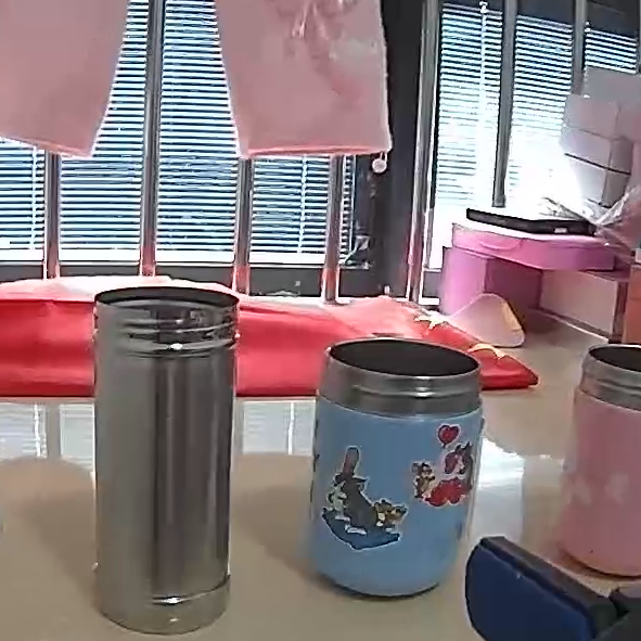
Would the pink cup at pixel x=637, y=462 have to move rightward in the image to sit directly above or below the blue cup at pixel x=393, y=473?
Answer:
no
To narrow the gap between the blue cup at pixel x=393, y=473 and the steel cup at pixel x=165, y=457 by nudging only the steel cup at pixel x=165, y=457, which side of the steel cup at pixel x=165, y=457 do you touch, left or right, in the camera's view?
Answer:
left
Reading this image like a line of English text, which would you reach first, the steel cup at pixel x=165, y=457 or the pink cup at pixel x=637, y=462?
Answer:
the steel cup
